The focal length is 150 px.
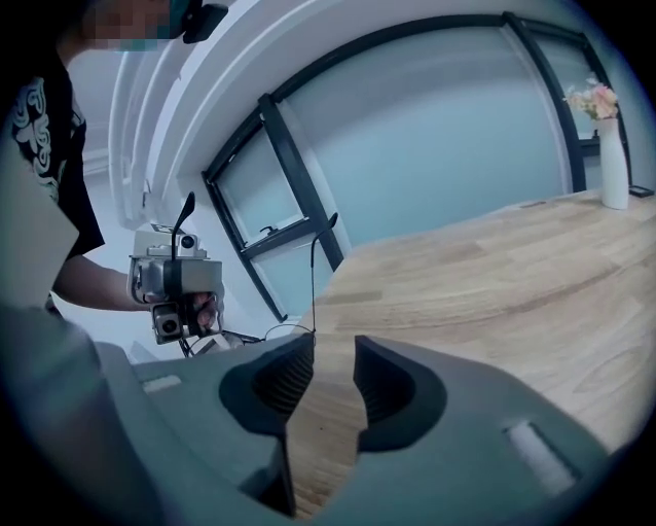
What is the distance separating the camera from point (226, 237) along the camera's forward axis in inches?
52.10

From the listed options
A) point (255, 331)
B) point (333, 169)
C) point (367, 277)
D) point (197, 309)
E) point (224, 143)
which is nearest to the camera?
point (197, 309)

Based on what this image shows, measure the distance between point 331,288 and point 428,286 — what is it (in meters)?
0.224

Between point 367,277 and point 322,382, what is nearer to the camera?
point 322,382

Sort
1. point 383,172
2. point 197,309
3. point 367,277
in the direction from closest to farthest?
point 197,309 → point 367,277 → point 383,172

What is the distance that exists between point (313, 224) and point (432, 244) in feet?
2.304

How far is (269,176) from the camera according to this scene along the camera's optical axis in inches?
39.33

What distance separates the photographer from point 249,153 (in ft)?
3.141

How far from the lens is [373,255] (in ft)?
1.540

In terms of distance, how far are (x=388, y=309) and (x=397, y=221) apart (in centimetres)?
74.2

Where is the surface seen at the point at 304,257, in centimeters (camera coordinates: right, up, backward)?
(-17.7, 3.9, -118.3)

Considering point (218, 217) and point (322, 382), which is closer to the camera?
point (322, 382)

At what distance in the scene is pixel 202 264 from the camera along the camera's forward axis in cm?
11.1

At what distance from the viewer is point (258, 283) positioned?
1501 mm

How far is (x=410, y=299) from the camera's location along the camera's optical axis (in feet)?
0.767

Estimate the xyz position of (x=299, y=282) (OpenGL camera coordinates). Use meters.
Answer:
(-0.247, -0.171, -1.341)

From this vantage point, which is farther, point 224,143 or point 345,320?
point 224,143

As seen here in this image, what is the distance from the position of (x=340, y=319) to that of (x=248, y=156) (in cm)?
131.0

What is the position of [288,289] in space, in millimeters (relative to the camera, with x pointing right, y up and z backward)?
(-378, -256, -1453)

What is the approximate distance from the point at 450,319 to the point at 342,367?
15.2cm

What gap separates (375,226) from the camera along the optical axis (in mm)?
901

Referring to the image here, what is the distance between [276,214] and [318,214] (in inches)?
17.09

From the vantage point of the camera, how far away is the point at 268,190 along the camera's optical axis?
3.483 feet
